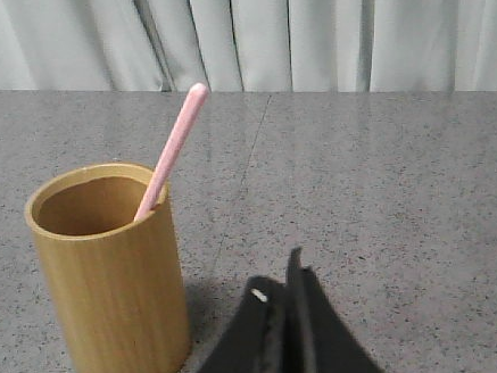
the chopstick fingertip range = 19cm.
